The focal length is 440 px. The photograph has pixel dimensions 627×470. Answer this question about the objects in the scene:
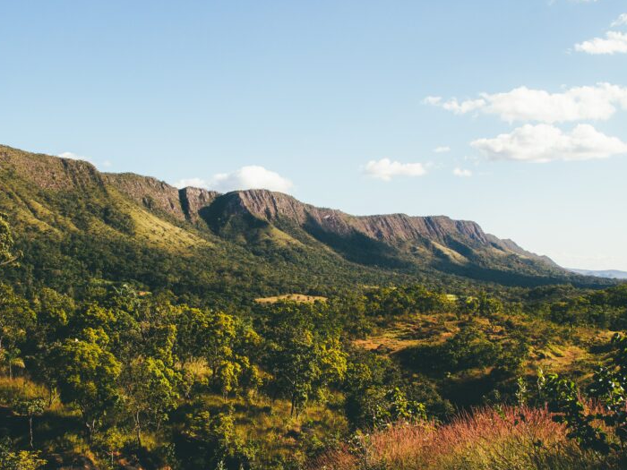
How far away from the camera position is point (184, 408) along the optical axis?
29374mm

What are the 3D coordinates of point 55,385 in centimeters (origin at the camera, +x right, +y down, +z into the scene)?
(-1472, 864, 2415)

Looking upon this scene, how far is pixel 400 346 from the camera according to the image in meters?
54.0

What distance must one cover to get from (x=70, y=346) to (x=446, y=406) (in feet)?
89.8

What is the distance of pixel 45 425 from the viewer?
23.6 meters

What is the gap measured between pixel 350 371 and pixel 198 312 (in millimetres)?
13698

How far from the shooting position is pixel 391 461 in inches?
296

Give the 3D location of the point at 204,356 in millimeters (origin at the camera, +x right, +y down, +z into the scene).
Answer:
(-8949, 10047, 35265)

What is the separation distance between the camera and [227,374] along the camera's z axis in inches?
1196

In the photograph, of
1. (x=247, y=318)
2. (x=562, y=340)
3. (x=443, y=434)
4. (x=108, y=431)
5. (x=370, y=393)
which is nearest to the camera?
(x=443, y=434)

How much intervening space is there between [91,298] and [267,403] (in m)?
37.4

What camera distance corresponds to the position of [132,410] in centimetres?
2494

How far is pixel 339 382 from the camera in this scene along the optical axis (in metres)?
36.6

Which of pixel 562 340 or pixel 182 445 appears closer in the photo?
pixel 182 445

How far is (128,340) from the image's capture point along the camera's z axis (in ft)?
101

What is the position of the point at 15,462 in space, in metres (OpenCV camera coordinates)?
(-12.36, 9.47, 17.37)

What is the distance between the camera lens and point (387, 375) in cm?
4101

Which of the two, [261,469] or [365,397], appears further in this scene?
[365,397]

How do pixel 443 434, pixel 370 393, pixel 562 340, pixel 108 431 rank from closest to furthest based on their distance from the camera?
pixel 443 434 < pixel 108 431 < pixel 370 393 < pixel 562 340

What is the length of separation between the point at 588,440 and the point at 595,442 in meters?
0.09

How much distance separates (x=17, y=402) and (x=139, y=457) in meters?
7.36

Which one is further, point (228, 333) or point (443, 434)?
point (228, 333)

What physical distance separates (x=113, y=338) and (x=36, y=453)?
1022 centimetres
